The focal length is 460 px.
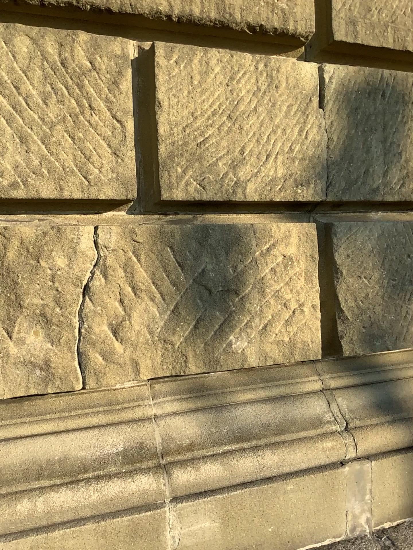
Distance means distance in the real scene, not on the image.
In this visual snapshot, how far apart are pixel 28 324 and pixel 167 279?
15.3 inches

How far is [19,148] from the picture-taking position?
116 centimetres

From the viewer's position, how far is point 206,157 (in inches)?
52.6

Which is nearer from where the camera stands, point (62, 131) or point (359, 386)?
point (62, 131)

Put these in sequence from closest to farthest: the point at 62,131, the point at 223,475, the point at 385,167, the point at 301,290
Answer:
the point at 62,131, the point at 223,475, the point at 301,290, the point at 385,167

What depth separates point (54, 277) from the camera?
1.19 m

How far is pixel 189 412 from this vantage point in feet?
4.50

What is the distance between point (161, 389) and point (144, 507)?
0.32 meters

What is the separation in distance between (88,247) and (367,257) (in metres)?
0.92

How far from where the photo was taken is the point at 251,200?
140 centimetres

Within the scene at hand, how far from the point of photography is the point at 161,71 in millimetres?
1293

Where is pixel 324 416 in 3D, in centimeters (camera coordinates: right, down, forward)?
(38, 47, 146)

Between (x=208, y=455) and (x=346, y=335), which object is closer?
(x=208, y=455)

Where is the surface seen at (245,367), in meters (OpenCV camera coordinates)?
(0.12, 0.30, 1.41)

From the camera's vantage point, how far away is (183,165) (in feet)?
4.29

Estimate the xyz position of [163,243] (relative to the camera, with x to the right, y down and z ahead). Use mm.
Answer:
(-119, -74, 1293)

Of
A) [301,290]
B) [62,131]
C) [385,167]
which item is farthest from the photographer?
[385,167]

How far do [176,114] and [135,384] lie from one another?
78cm

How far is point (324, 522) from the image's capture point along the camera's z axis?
1.37 metres

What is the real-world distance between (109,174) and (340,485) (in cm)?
114

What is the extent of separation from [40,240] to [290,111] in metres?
0.85

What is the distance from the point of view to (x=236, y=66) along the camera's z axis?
1.37m
